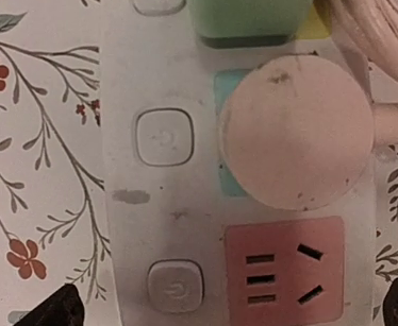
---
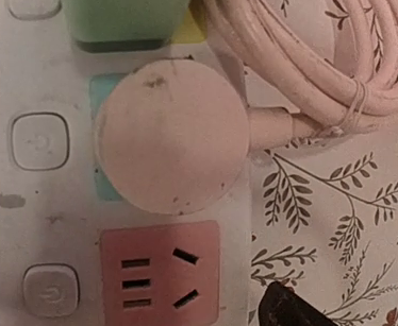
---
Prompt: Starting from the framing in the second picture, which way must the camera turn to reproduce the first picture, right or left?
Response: Left.

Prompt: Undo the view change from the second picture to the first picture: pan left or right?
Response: Right.

